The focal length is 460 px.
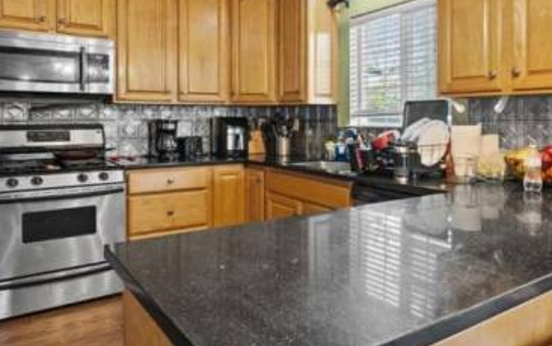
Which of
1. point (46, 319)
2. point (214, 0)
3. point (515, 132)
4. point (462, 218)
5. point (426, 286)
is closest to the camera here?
point (426, 286)

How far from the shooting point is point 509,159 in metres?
2.11

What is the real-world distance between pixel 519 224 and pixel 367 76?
7.17 ft

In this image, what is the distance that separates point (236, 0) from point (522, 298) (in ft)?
11.1

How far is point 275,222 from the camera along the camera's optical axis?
4.38ft

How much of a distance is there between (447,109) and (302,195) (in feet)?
3.39

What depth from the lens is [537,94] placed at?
79.1 inches

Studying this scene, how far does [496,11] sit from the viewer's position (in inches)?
80.5

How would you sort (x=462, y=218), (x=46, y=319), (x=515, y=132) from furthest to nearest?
(x=46, y=319), (x=515, y=132), (x=462, y=218)

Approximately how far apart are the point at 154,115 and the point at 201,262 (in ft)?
9.86

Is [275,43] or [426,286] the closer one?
[426,286]

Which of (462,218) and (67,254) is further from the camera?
(67,254)

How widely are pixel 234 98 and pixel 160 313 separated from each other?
3182mm

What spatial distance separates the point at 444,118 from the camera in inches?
106

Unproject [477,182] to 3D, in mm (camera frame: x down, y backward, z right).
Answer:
(27, -2203, 955)

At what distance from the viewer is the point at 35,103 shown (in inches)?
130

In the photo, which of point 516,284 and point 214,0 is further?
point 214,0

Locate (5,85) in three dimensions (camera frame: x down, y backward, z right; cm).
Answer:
(-56, -287, -167)

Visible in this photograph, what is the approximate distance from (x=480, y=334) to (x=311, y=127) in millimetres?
3084

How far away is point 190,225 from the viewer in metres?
3.49

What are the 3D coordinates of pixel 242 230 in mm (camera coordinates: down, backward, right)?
(141, -1278, -88)

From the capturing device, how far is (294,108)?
4009mm

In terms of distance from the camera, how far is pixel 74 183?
2.96m
